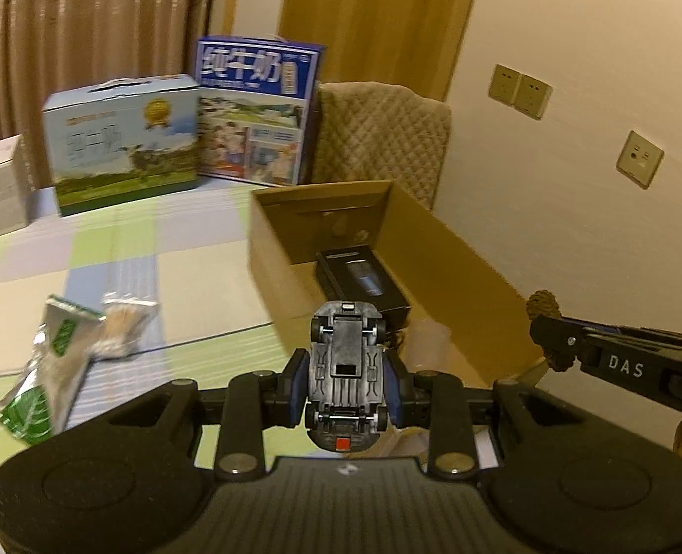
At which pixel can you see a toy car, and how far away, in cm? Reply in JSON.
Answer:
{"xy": [345, 374], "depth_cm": 14.0}

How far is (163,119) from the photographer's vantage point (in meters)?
0.529

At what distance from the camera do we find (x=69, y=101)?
0.425 metres

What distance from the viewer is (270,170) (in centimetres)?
68.1

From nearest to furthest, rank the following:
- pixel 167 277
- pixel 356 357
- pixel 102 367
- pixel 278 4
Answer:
pixel 356 357
pixel 102 367
pixel 167 277
pixel 278 4

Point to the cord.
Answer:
(545, 305)

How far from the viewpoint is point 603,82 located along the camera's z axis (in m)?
0.534

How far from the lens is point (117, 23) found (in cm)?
95.4

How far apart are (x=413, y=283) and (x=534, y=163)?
48.7 cm

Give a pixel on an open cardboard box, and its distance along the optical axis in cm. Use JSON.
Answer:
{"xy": [456, 275], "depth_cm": 44.6}

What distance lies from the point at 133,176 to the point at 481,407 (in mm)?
655

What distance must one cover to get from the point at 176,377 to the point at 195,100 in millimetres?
447

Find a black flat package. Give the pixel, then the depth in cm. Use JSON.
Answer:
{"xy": [362, 280], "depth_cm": 47.2}

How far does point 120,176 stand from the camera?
546mm

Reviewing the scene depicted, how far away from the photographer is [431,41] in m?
0.779

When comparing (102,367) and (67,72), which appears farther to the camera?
(67,72)

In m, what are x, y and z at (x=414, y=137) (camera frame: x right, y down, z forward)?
(0.187, -0.358, 0.891)

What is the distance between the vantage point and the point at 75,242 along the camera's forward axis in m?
0.481

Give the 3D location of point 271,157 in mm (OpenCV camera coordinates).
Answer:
(-132, -225, 664)

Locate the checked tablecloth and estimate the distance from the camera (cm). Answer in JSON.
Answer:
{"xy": [109, 260], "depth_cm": 47.3}

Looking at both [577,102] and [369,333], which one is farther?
[577,102]

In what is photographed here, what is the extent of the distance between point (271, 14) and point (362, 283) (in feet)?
1.987
